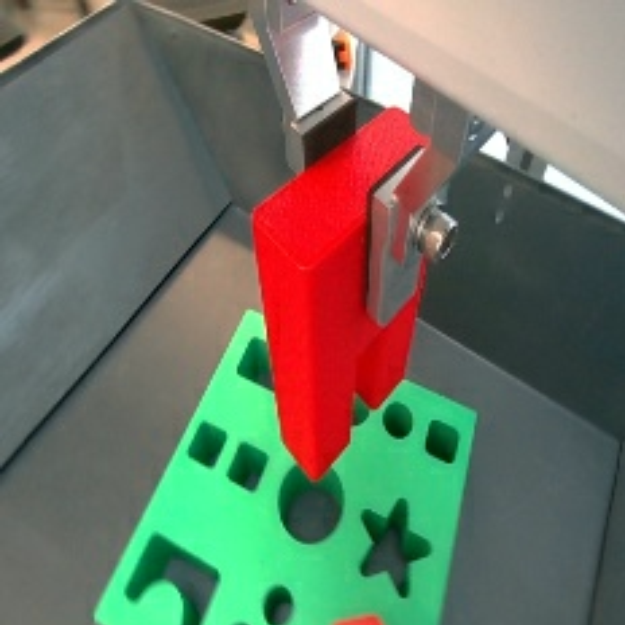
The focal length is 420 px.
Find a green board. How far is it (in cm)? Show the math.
Pixel: (238, 572)
Edges: (165, 474), (444, 598)
Span in pixels = √((444 - 165)² + (598 - 474)²) = 305 px
Physical span ≈ 22.9 cm
Distance from the camera = focal length · physical span / span in pixels = 420 · 22.9 / 305 = 31.5 cm
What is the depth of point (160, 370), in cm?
44.2
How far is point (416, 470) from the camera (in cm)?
34.7
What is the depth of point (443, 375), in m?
0.444
